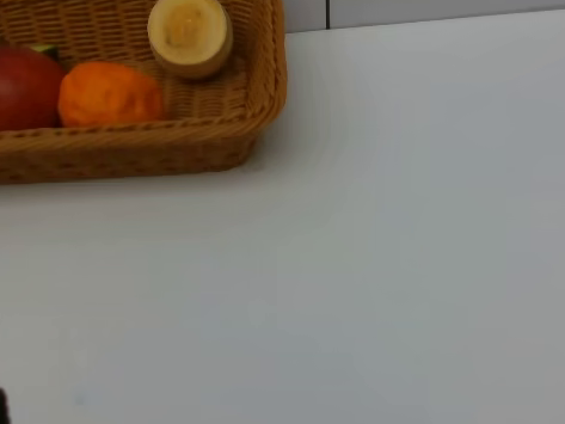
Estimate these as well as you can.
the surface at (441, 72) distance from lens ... 603 mm.
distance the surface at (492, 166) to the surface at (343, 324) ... 173 mm.
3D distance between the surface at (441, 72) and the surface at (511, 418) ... 313 mm.
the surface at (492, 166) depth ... 520 mm.
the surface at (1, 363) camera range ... 435 mm.
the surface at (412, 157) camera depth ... 534 mm.
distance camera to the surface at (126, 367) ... 426 mm.
